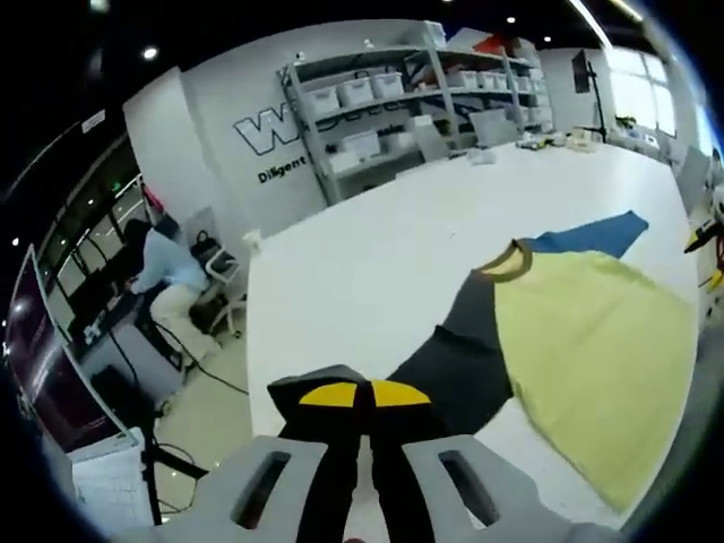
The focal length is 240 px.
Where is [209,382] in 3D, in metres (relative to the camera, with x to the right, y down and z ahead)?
(-1.129, 0.804, 1.320)

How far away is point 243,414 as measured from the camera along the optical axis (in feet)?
3.52

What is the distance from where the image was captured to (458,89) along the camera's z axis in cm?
201.8

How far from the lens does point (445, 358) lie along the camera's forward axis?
279mm

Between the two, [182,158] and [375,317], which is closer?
[375,317]

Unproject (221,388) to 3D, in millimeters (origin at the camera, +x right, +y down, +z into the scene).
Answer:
(-984, 794, 1264)

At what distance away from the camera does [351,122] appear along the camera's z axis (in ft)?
7.59

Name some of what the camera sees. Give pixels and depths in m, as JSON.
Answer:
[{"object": "dark grey sleeve", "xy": [453, 355], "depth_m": 0.277}]

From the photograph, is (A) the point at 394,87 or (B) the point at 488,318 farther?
(A) the point at 394,87

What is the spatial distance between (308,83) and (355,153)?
3.373ft

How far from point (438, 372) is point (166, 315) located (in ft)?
5.85

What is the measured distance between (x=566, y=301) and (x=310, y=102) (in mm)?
2147

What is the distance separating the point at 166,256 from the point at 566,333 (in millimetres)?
2025

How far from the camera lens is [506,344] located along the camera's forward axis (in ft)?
0.84

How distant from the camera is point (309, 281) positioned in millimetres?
540

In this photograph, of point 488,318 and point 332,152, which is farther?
point 332,152

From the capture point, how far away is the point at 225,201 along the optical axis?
1.91m

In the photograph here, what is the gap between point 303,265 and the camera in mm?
616
